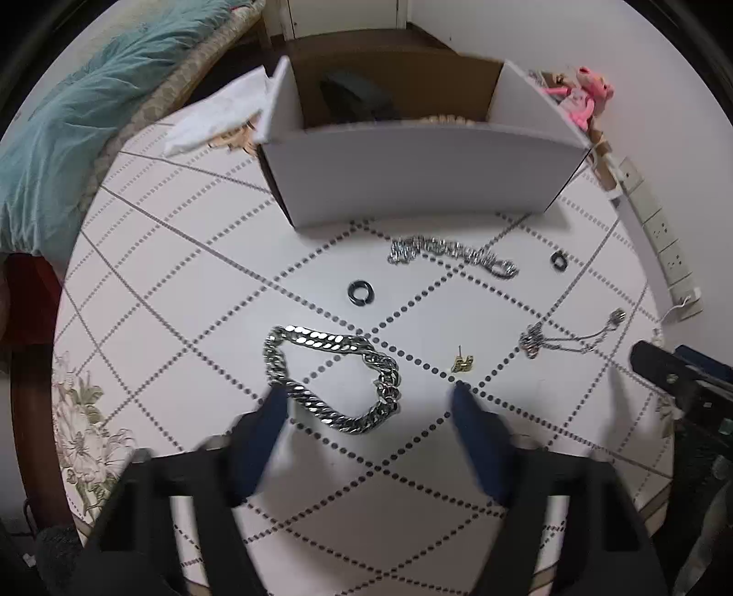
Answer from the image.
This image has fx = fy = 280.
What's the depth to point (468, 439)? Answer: 9.3 cm
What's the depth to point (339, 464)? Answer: 12.2 cm
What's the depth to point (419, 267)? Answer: 15.5 cm
